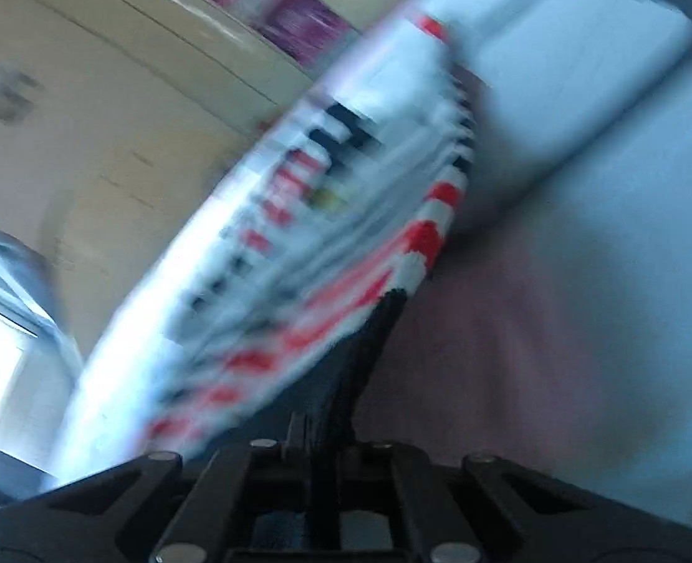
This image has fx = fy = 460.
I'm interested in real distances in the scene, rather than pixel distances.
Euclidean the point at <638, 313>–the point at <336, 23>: 2855 mm
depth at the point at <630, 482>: 119 mm
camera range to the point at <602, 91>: 223 mm
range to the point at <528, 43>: 314 mm
